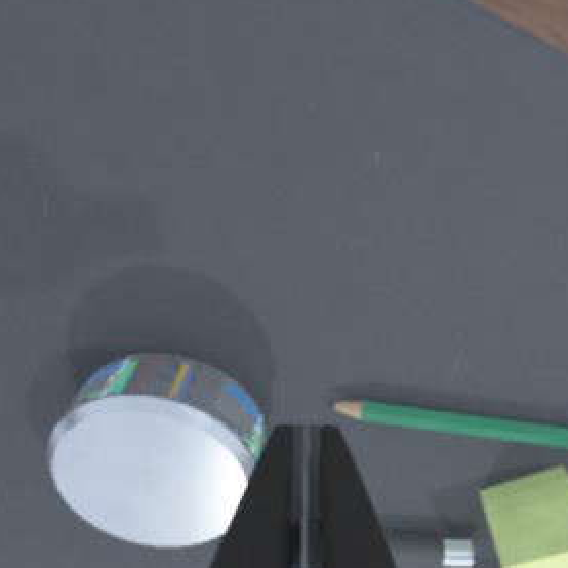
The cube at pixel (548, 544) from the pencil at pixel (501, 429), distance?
50 millimetres

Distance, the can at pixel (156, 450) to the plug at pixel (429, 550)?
149 millimetres

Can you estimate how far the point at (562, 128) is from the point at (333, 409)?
139 millimetres

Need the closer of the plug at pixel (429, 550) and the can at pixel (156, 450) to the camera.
the can

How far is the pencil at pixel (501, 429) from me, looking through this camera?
205 millimetres

